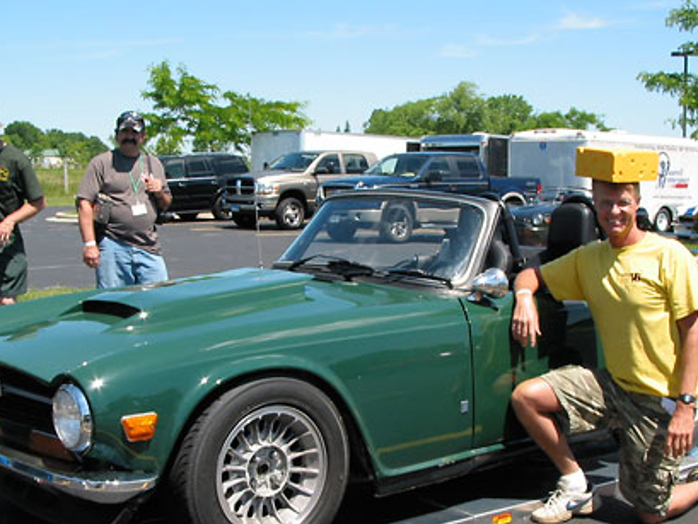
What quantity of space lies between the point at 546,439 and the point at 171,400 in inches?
72.3

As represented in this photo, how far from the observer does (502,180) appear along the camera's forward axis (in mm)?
24842

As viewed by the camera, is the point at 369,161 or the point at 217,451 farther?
the point at 369,161

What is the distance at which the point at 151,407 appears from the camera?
323 cm

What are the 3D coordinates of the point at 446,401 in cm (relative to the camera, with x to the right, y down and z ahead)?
(41, 60, 398)

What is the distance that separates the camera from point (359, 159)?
25.5m

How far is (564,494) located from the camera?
4338 mm

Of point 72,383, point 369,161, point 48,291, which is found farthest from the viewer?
point 369,161

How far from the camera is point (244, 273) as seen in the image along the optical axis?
4.83 metres

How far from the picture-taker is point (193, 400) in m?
3.30

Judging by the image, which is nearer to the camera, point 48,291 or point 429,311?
point 429,311

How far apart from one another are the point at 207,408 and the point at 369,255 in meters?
1.64

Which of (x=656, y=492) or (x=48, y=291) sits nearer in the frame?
(x=656, y=492)

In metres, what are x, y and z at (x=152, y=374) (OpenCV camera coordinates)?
(-0.69, 0.40, 3.27)

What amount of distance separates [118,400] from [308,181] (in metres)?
20.3

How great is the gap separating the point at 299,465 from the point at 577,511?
1500mm

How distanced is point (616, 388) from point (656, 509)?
57cm

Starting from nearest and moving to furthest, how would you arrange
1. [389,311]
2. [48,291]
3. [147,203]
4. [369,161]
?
1. [389,311]
2. [147,203]
3. [48,291]
4. [369,161]

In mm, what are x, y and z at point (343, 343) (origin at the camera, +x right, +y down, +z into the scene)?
(-21, 325, 3706)

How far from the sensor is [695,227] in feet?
73.1

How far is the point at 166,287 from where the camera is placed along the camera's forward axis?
4472 millimetres

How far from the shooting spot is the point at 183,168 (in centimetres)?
2622

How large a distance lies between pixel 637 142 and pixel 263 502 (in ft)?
78.2
